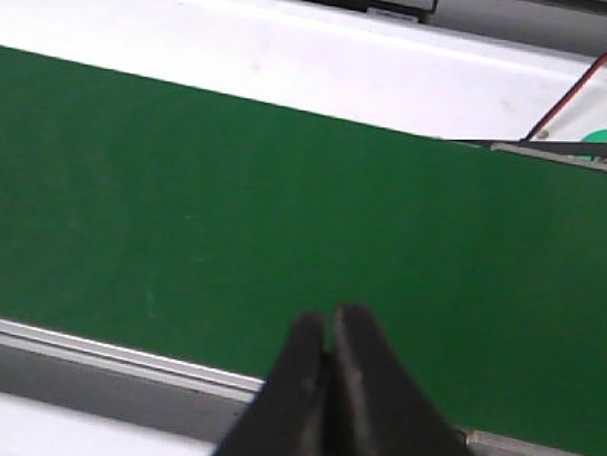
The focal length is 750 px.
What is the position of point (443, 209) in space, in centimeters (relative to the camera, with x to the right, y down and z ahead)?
(6.6, -0.9, 35.1)

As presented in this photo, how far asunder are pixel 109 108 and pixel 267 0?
214 mm

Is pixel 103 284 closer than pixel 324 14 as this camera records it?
Yes

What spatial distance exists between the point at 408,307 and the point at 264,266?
0.063m

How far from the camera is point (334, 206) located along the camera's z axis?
0.349 metres

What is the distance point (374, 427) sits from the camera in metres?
0.081

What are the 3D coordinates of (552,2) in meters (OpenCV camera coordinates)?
(0.175, -0.158, 0.516)

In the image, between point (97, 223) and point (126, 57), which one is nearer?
point (97, 223)

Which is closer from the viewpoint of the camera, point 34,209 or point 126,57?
point 34,209

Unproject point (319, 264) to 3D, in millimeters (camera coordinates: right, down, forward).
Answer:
(7, 16, 329)

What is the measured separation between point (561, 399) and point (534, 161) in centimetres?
12.5

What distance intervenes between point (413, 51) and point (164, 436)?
1.019 feet

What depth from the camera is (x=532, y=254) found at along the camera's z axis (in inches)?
13.35

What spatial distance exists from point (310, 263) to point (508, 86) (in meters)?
0.252

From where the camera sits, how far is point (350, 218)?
1.132 feet

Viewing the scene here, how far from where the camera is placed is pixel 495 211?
1.156 ft

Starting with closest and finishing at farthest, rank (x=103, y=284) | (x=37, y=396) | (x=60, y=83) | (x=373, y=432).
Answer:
(x=373, y=432)
(x=103, y=284)
(x=37, y=396)
(x=60, y=83)

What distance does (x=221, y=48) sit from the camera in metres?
0.512

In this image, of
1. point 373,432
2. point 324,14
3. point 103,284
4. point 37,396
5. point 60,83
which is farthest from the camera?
point 324,14

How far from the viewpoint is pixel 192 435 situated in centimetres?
35.1

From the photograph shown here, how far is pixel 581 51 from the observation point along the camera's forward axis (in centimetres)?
53.8

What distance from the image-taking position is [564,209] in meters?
0.355

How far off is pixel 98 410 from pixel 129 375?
54 millimetres
